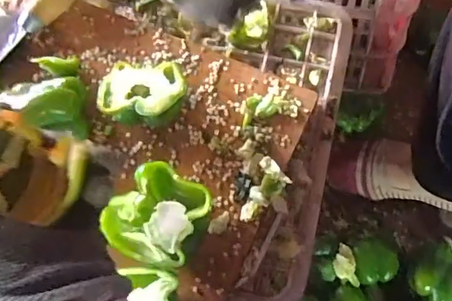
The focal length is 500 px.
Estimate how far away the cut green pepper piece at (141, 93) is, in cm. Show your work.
Endpoints: (97, 91), (186, 91)
Actual size ~ 8.4 cm
Size in pixels = 186 - 97 = 89 px
Depth = focal length * actual size / size in pixels = 500 * 8.4 / 89 = 47.2 cm
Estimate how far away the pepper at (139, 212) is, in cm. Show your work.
Endpoints: (175, 171), (123, 254)
Actual size ~ 8.5 cm
Size in pixels = sqrt((175 - 123)**2 + (254 - 171)**2) = 98 px
Depth = focal length * actual size / size in pixels = 500 * 8.5 / 98 = 43.4 cm
